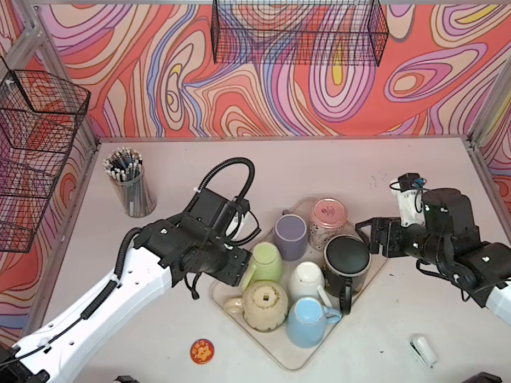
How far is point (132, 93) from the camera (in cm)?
114.2
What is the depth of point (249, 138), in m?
1.27
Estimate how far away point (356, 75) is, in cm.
111.4
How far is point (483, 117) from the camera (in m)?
1.20
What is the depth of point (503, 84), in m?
1.10
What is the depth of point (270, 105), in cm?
118.3
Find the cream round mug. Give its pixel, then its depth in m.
(263, 305), 0.805 m
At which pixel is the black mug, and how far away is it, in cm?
(345, 270), 82.6 cm
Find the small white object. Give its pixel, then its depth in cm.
(419, 343), 81.9 cm
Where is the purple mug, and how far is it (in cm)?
(290, 230), 92.9 cm
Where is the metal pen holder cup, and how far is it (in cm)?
(137, 198), 100.8 cm
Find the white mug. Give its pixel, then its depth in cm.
(306, 279), 82.2 cm
